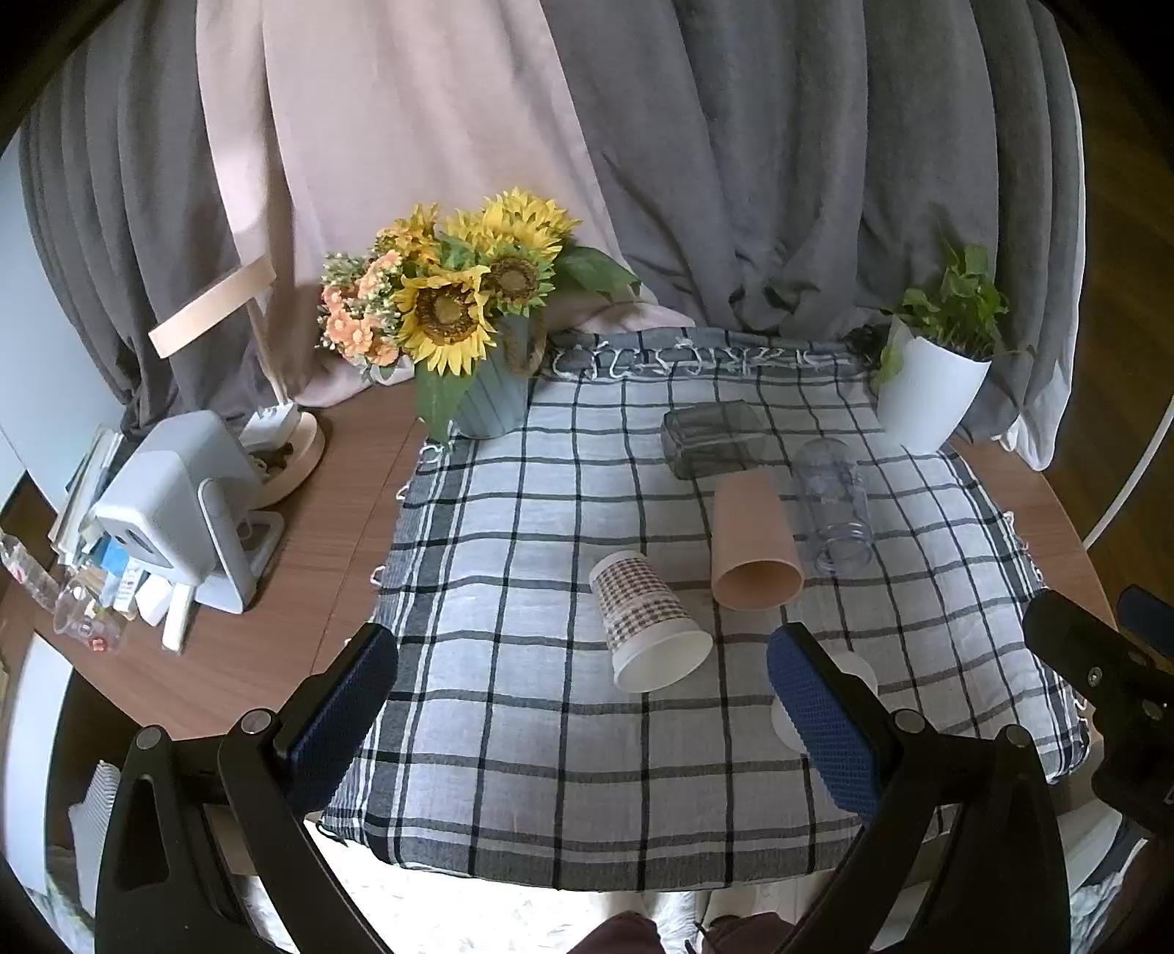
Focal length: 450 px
**Question:** Which is nearer to us in this shot, the patterned paper cup at column 646, row 621 or the wooden table at column 309, row 558?
**Answer:** the patterned paper cup

**Question:** The patterned paper cup at column 646, row 621: how wide?
**Answer:** 5.9 cm

